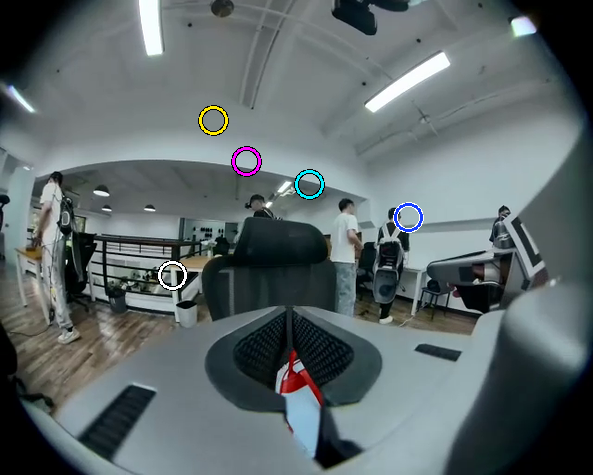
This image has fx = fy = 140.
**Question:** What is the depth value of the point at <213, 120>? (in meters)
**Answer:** 1.66 metres.

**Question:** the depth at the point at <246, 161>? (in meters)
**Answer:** 1.90 metres.

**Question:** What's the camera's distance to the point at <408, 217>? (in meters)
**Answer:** 2.21 metres.

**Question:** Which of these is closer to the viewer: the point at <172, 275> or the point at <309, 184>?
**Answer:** The point at <172, 275>.

